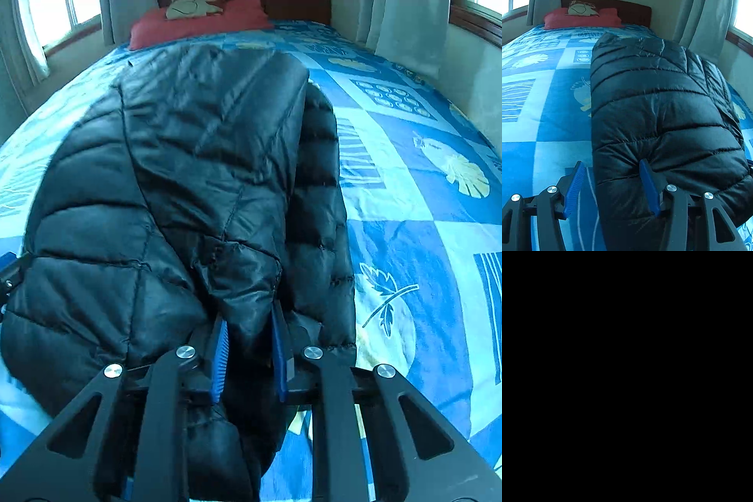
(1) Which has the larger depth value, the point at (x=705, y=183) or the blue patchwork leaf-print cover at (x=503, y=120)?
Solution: The blue patchwork leaf-print cover at (x=503, y=120) is further away.
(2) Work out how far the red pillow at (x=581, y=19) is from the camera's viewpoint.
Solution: Estimated at 89.1 cm.
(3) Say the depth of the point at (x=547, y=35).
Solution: Its depth is about 60.6 cm.
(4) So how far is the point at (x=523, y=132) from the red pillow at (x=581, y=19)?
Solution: Just about 129.9 cm.
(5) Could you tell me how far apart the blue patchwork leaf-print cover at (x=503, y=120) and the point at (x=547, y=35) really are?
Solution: Straight line: 83.3 cm.
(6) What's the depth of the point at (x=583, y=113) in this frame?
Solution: The point at (x=583, y=113) sits about 20.7 cm away.
